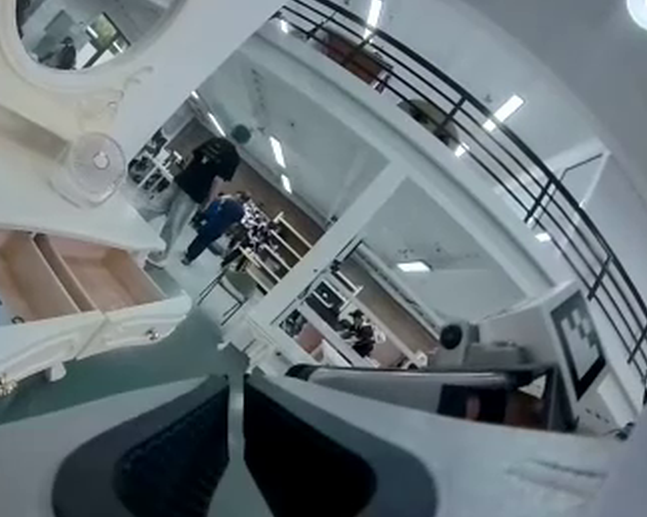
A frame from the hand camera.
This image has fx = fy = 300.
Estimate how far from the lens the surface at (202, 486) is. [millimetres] 84 millimetres, roughly.
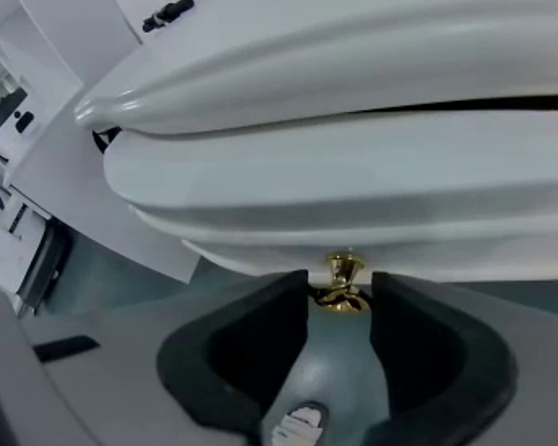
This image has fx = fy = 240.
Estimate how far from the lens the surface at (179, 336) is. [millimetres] 61 millimetres, roughly.
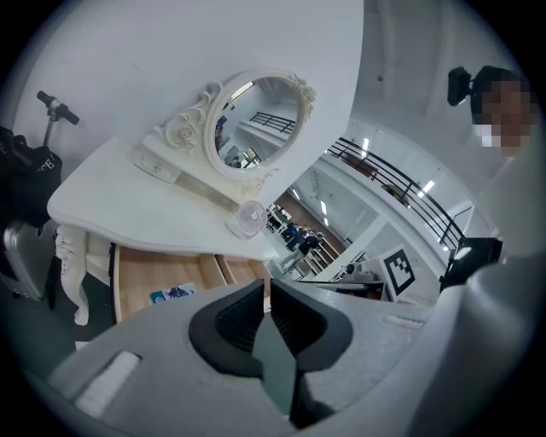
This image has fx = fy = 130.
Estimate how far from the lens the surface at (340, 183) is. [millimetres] 2760 millimetres, roughly.
